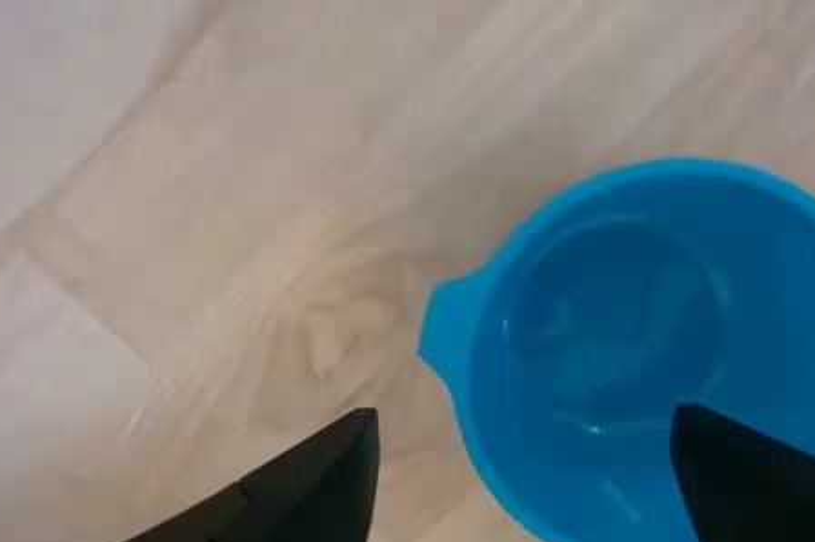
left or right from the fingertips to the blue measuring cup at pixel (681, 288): right
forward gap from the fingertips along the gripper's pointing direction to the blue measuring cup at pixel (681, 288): 2.3 inches
